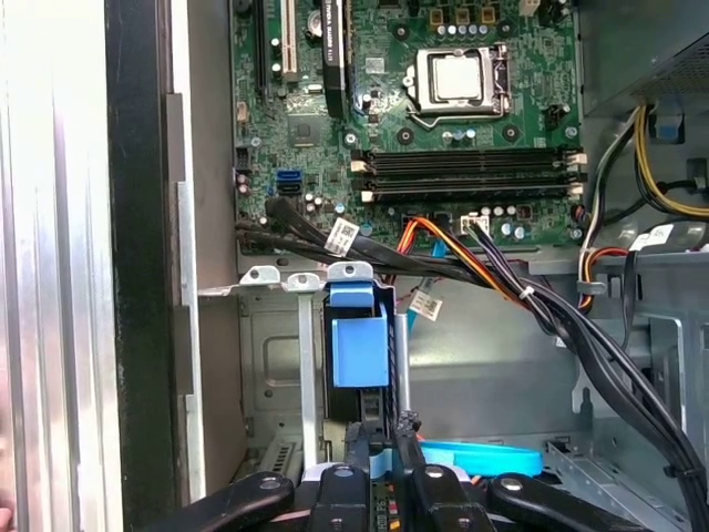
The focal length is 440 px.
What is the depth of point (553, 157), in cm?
30.3
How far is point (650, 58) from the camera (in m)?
0.247
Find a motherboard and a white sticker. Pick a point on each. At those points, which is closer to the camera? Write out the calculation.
Motherboard: at (384, 111), depth ~ 30.8 cm
White sticker: at (343, 233), depth ~ 23.6 cm
Comparison: 23.6 < 30.8
Answer: white sticker
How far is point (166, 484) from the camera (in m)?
0.149
